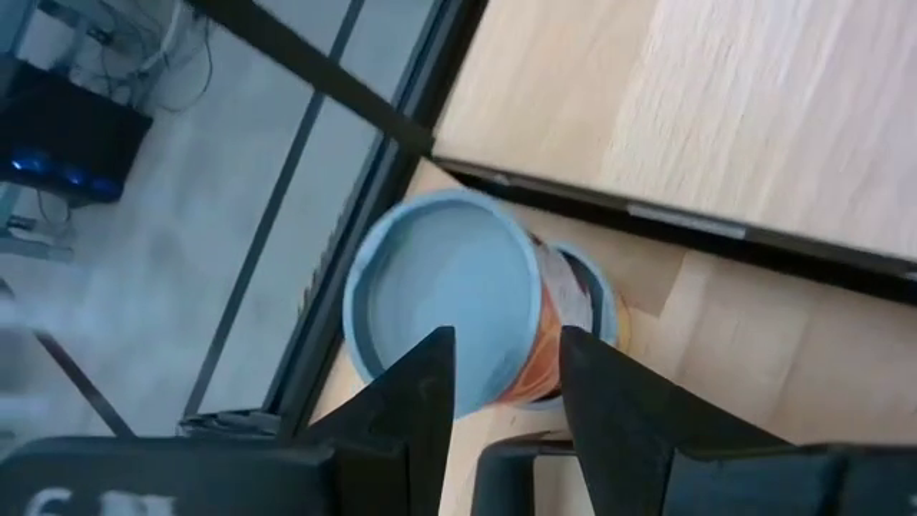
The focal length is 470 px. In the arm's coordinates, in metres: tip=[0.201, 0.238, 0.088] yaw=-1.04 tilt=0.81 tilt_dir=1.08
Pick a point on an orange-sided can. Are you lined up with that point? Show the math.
Orange-sided can: at (446, 293)
Where the gripper would land if it went straight down: (515, 346)
Error right in the picture ≈ -0.020 m
Error up in the picture ≈ 0.016 m
Picture right, in the arm's axes = (cos(yaw), sin(yaw)) = (cos(-1.04), sin(-1.04)) = (0.506, -0.862)
Picture up, in the arm's axes = (-sin(yaw), cos(yaw)) = (0.862, 0.506)
Move = error right * picture right + error up * picture up = -0.020 * (0.506, -0.862) + 0.016 * (0.862, 0.506) = (0.004, 0.025) m
New position = tip + move = (0.201, 0.238) + (0.004, 0.025) = (0.205, 0.263) m
Length of the move = sqrt(0.004^2 + 0.025^2) = 0.025 m
Lined up (within 0.02 m)? 0.025 >= 0.02, so no
